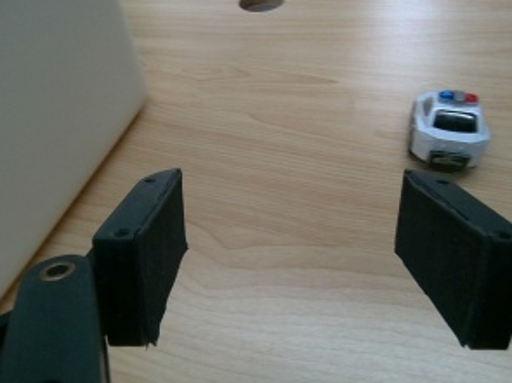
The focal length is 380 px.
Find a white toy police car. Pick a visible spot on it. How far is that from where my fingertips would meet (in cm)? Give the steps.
Where the fingertips would meet: at (287, 203), depth ≈ 11.2 cm
White toy police car: at (448, 129), depth ≈ 21.8 cm
Forward = object depth − fingertip depth = 21.8 − 11.2 = 10.6 cm
Right of the fingertips ≈ 10.2 cm
Down from the fingertips ≈ -3.5 cm
Distance = √(forward² + right² + down²) = √(10.6² + 10.2² + (-3.5)²) = 15.1 cm
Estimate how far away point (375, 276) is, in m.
0.191
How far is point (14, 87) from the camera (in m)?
0.179
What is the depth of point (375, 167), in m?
0.237
